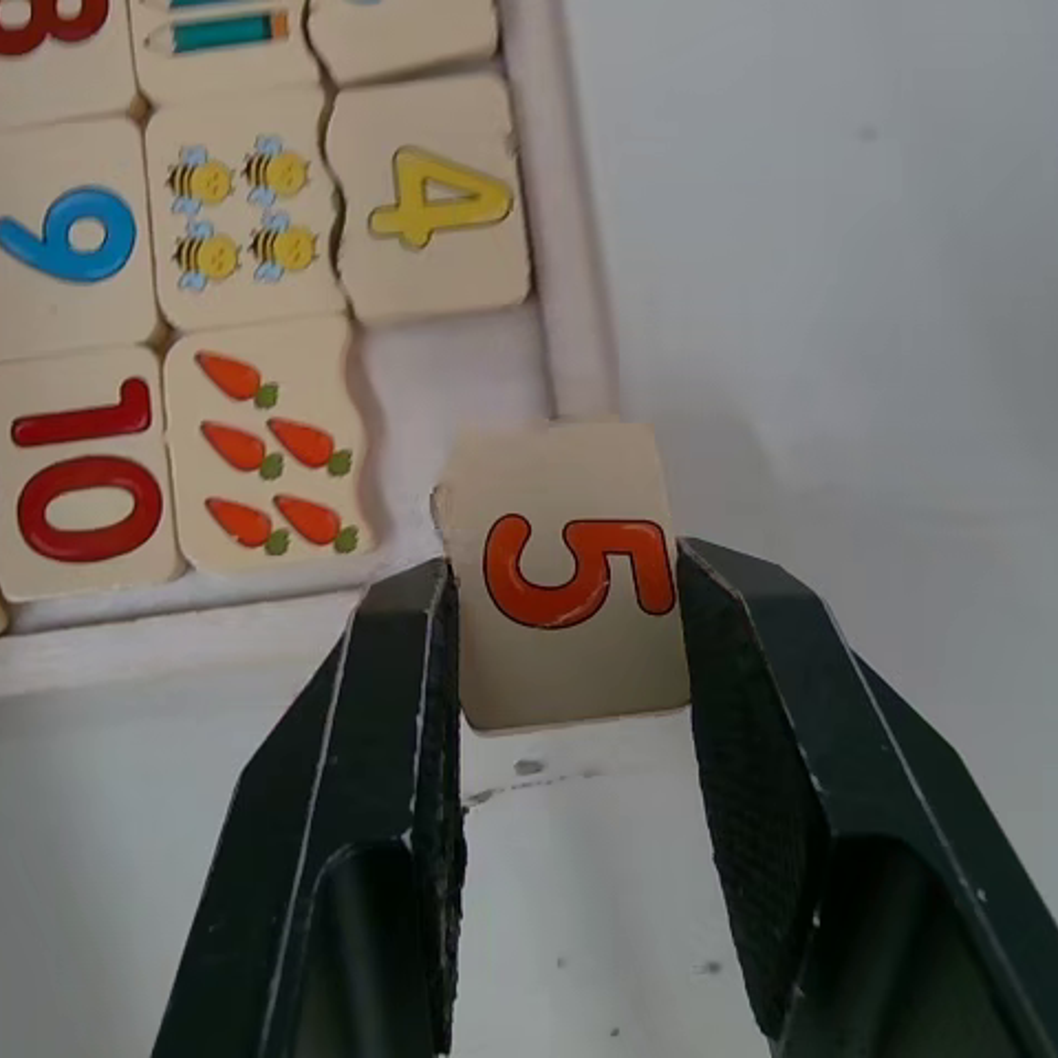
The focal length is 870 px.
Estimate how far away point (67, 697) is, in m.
0.128
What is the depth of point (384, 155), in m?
0.127
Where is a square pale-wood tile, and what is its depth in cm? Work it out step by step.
Pixel: (565, 576)
Edges: (542, 423), (580, 721)
Size in pixels = √((580 − 542)² + (721 − 423)²) = 300 px
True size ≈ 3.5 cm
Depth = focal length × true size / size in pixels = 870 × 3.5 / 300 = 10.2 cm
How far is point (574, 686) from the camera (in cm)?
9.4
